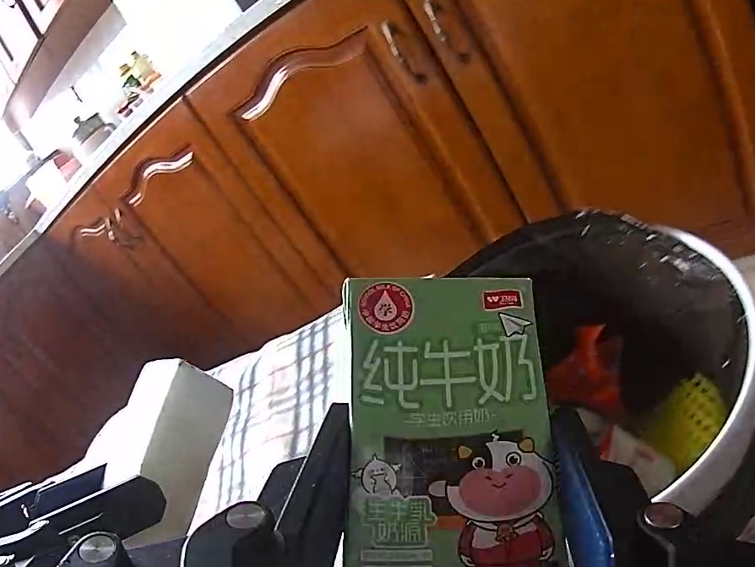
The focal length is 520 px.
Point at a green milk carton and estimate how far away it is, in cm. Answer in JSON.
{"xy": [454, 536], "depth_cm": 9.2}
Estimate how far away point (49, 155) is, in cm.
157.9
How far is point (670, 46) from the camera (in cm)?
62.4
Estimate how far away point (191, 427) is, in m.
0.159
